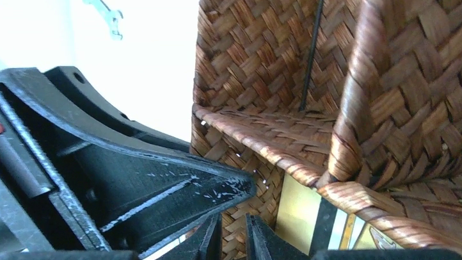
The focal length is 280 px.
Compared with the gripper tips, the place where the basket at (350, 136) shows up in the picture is higher.
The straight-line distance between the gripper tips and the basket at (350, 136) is 8.9 cm.
